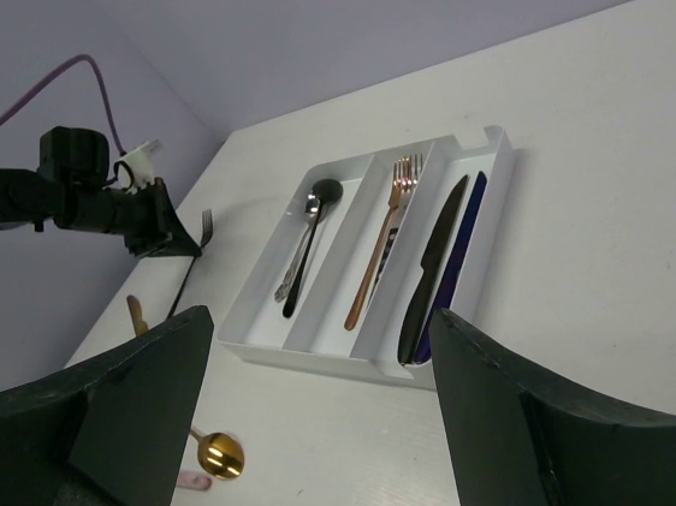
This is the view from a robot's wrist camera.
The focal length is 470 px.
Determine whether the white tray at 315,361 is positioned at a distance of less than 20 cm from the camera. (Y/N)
N

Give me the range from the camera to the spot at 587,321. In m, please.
about 0.324 m

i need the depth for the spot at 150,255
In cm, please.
about 65.6 cm

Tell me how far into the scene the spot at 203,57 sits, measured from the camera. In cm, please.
about 86.3 cm

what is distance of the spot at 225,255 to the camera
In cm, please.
about 67.5 cm

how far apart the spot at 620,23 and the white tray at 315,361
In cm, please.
about 48.9 cm

